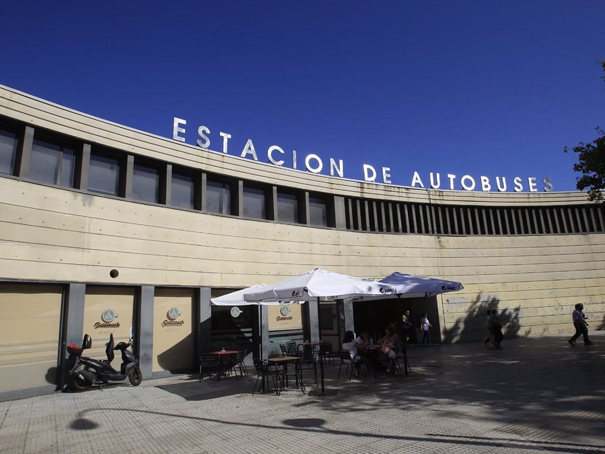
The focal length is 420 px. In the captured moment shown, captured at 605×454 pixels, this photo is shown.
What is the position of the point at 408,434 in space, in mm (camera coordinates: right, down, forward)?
(1492, 2925, 5833)

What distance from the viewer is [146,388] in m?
11.3

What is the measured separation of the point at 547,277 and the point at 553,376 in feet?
49.4

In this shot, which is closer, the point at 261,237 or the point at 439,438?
the point at 439,438

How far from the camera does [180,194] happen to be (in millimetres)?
15433

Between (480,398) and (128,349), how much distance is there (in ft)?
33.2

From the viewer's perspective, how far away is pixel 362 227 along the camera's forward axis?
2017cm

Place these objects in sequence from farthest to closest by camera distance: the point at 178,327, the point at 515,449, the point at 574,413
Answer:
the point at 178,327
the point at 574,413
the point at 515,449

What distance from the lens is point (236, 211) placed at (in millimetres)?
16474

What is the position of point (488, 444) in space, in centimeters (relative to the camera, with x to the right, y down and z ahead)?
(235, 275, 520)

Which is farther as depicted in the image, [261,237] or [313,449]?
[261,237]

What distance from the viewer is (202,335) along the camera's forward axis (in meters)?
14.4

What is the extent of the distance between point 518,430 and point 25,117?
13.6m

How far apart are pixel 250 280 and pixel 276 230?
93.5 inches

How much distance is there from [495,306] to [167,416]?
18.6 m

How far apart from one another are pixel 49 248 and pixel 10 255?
3.02 feet

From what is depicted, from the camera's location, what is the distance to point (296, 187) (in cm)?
1814

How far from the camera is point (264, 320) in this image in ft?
53.2

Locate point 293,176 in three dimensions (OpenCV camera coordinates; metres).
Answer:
(-0.39, -2.21, 18.16)

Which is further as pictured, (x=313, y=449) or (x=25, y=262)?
(x=25, y=262)

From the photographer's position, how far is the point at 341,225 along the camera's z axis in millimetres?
19228

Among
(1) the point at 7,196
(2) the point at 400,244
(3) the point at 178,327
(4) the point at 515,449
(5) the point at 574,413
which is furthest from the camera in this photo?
(2) the point at 400,244

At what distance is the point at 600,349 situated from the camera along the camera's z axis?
14.0 m
